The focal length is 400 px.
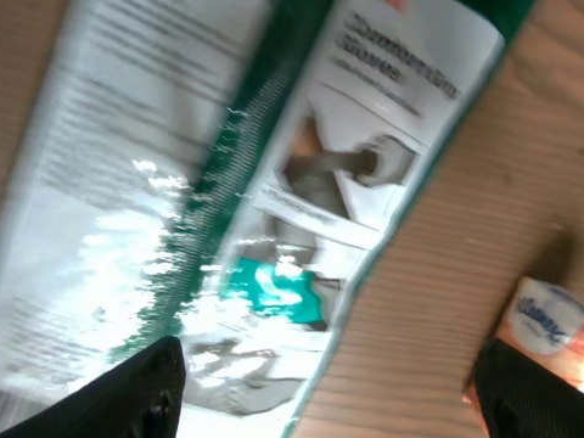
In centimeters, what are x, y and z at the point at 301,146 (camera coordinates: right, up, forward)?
(0.4, 2.8, 15.3)

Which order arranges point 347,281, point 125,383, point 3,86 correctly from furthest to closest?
point 347,281, point 3,86, point 125,383

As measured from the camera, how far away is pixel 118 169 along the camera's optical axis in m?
0.149

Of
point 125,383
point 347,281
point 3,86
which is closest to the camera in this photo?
point 125,383

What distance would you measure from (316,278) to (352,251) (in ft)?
0.062

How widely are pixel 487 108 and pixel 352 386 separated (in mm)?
140

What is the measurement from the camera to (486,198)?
167 mm

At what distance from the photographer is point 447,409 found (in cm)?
20.0

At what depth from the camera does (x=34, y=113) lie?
141 mm

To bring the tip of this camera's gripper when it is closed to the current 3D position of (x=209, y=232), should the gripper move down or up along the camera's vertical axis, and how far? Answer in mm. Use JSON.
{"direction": "up", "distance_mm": 28}

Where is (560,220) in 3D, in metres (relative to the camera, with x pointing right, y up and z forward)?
(0.126, -0.001, 0.174)

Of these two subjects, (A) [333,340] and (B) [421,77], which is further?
(A) [333,340]

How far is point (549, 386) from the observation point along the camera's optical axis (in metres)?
0.064

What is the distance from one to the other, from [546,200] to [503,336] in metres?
0.068

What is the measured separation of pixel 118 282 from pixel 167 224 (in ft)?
0.102

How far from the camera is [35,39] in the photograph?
0.442 feet

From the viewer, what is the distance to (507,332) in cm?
17.8

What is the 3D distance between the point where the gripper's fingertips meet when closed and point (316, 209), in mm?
76

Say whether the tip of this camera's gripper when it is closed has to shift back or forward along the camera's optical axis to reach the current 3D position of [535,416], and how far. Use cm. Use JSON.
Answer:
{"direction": "back", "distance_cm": 3.0}

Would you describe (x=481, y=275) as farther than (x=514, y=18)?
Yes

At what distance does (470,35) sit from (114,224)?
15.4 centimetres

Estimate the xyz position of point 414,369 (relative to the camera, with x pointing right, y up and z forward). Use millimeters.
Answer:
(60, -74, 190)

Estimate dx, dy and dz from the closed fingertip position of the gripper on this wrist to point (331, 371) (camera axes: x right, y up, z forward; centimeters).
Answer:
(1.1, -3.8, 8.9)

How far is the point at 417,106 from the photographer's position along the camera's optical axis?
0.152 m

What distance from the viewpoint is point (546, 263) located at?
0.590 ft

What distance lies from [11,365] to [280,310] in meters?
0.109
